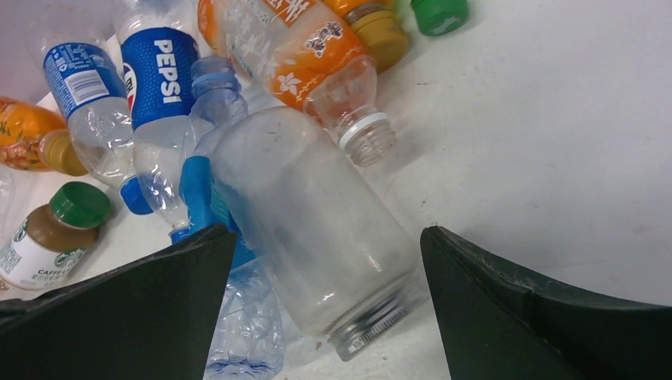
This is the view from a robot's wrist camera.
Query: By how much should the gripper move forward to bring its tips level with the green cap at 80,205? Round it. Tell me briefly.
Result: 9 centimetres in the pointing direction.
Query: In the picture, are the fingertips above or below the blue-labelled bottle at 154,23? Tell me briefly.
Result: In the picture, the fingertips are below the blue-labelled bottle at 154,23.
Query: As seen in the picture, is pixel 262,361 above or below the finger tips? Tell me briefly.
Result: In the picture, pixel 262,361 is below the finger tips.
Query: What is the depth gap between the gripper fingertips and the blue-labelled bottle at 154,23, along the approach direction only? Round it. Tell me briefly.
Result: Roughly 18 centimetres ahead of the tips.
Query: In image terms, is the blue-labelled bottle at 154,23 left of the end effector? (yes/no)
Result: Yes.
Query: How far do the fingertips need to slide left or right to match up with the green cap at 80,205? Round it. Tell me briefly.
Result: 21 centimetres to the left to line up with the green cap at 80,205.
